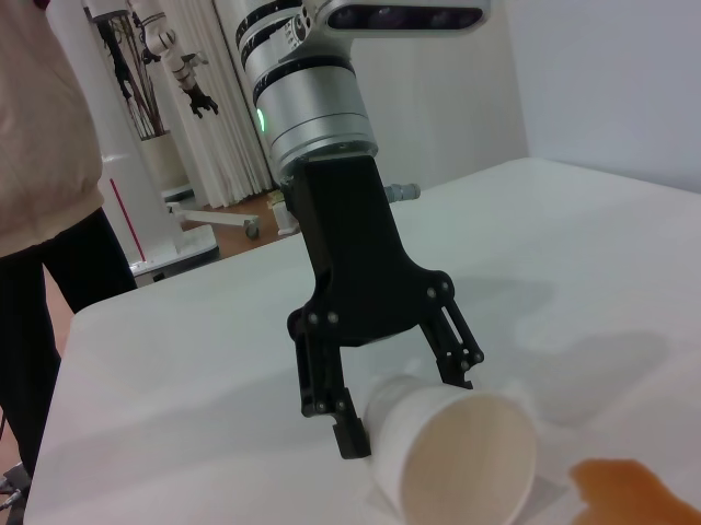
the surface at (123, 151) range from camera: 284.3 centimeters
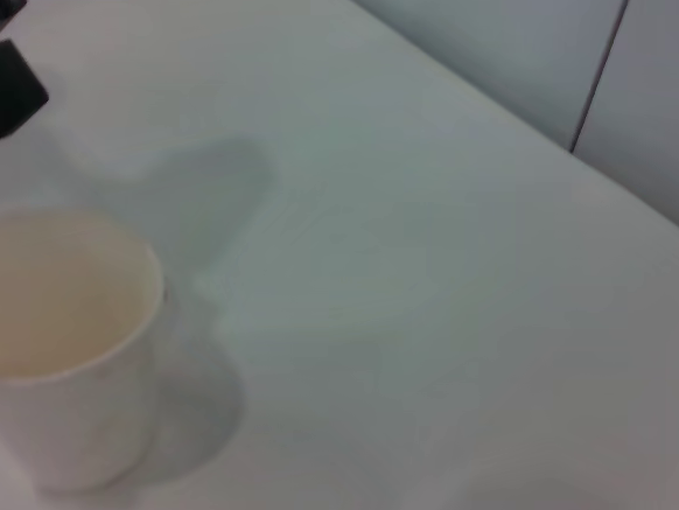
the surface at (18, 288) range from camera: 24.5 centimeters
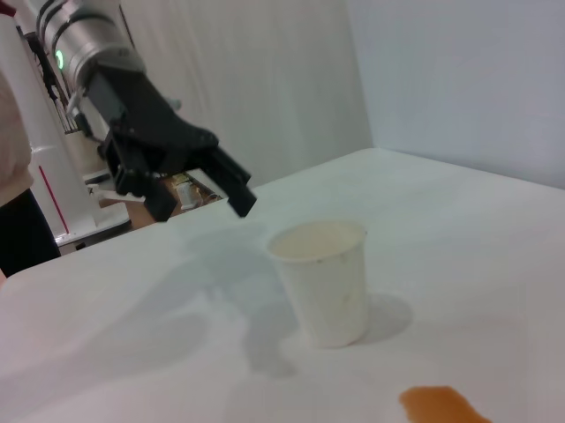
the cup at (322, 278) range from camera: 37.4 centimeters
